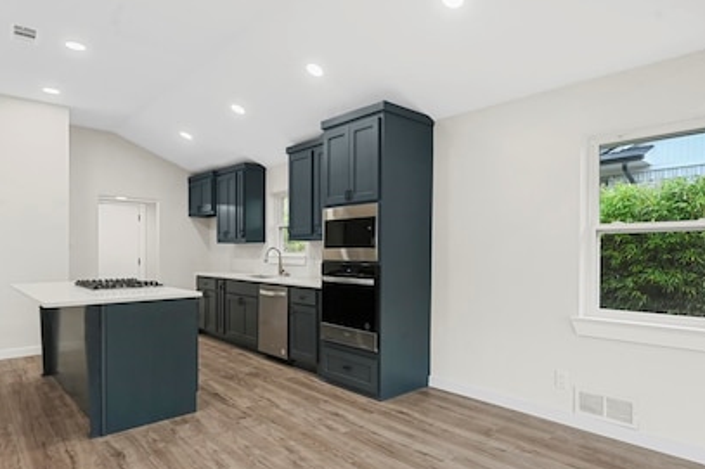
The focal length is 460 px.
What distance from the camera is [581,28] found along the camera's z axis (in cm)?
273

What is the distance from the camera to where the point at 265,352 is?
17.1 ft

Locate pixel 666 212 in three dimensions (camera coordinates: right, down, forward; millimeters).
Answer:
(2063, -145, 2859)

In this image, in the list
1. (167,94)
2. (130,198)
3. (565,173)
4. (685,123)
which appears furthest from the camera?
(130,198)

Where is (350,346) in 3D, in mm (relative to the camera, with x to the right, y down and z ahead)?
(-2, 1006, 4020)

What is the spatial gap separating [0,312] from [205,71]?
3.57 metres

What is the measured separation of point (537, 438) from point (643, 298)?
1185 mm

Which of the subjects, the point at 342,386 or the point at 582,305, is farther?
the point at 342,386

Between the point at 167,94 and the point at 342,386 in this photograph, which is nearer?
the point at 342,386

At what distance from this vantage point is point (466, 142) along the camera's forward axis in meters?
3.89

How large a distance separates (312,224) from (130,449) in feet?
9.28

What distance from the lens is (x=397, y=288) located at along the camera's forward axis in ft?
12.7

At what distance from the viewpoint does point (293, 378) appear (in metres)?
4.44

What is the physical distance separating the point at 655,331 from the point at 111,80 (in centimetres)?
543

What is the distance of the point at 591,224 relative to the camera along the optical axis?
3146 mm

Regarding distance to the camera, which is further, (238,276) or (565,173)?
(238,276)

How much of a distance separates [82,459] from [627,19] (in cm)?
409

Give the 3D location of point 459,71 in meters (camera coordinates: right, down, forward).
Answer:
(0.82, -1.21, 3.42)

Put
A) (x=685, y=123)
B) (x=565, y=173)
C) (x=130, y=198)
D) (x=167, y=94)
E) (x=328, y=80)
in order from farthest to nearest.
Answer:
1. (x=130, y=198)
2. (x=167, y=94)
3. (x=328, y=80)
4. (x=565, y=173)
5. (x=685, y=123)

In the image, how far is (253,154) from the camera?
6.36 metres

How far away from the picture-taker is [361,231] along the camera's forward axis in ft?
13.1

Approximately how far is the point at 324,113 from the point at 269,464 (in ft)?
10.6

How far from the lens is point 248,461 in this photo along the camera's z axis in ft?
8.79
